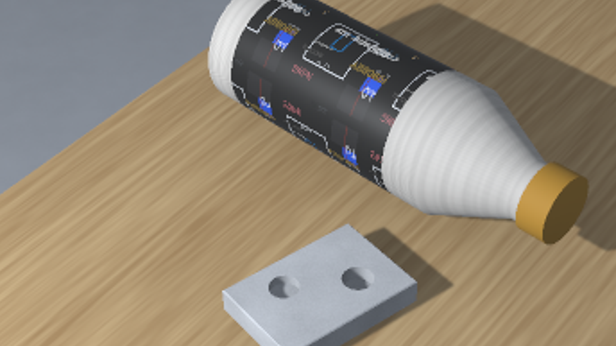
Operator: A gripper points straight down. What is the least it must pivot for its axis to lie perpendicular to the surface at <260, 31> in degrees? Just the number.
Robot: 36
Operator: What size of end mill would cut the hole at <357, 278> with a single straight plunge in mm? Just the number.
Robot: 13
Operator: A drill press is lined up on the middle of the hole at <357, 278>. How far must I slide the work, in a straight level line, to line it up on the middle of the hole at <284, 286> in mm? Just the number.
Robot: 29
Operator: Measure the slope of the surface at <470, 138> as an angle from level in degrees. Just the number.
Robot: 37
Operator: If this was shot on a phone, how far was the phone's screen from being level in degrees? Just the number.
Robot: 50
